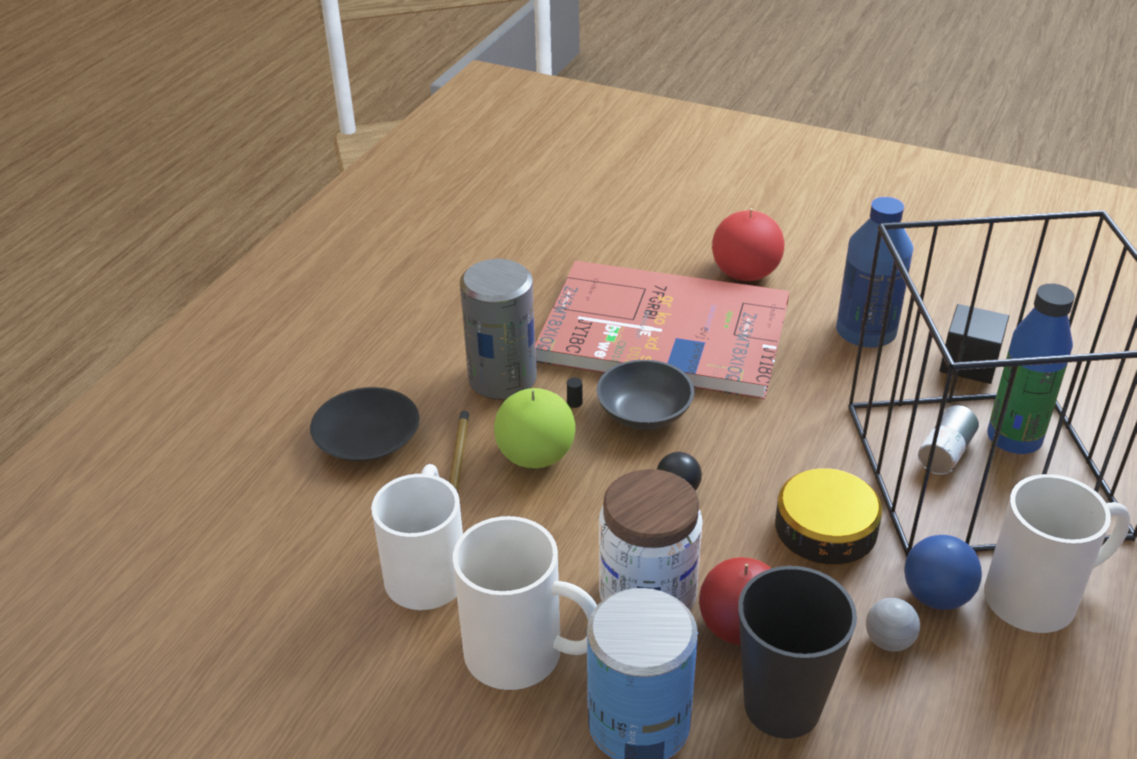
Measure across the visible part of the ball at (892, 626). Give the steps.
True size ≈ 3.9 cm
Opposite edges: (892, 598), (892, 651)
Size in the image = 651 − 598 = 53 px
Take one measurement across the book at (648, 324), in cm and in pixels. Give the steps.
True size ≈ 22.8 cm
Opposite edges: (553, 309), (777, 345)
Size in the image = √((777 − 553)² + (345 − 309)²) = 227 px
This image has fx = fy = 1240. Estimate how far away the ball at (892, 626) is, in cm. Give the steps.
Depth = focal length × true size / size in the image = 1240 × 3.9 / 53 = 91.2 cm
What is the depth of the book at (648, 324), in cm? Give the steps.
Depth = focal length × true size / size in the image = 1240 × 22.8 / 227 = 124.5 cm
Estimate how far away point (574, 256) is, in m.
1.365
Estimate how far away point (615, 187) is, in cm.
147.6
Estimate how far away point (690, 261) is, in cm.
135.3
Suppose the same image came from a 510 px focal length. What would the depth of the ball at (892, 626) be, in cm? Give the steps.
Depth = focal length × true size / size in the image = 510 × 3.9 / 53 = 37.5 cm
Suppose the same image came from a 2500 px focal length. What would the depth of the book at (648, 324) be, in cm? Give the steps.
Depth = focal length × true size / size in the image = 2500 × 22.8 / 227 = 251.1 cm
